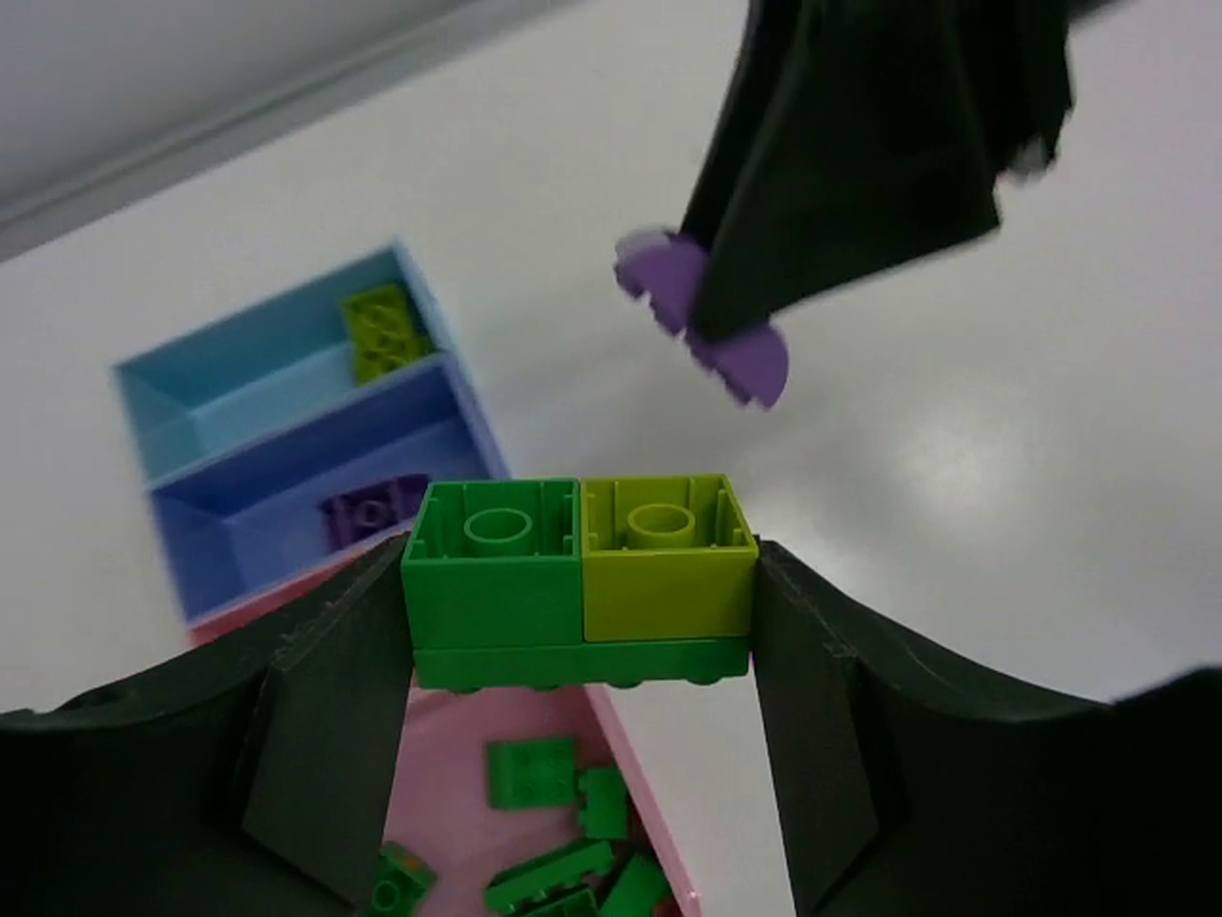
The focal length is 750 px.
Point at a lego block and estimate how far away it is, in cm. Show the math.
Pixel: (669, 545)
Opposite edges: (584, 560), (757, 555)
Size in the image = √((757 − 584)² + (560 − 555)²) = 173 px
Real size ≈ 3.0 cm
Depth = focal length × real size / size in the image = 750 × 3.0 / 173 = 13.0 cm
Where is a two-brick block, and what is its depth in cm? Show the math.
Pixel: (562, 581)
Opposite edges: (406, 586), (753, 578)
Size in the image = √((753 − 406)² + (586 − 578)²) = 347 px
Real size ≈ 6.1 cm
Depth = focal length × real size / size in the image = 750 × 6.1 / 347 = 13.2 cm
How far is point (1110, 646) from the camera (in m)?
0.395
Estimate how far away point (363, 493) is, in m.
0.392
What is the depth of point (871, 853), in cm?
7.6
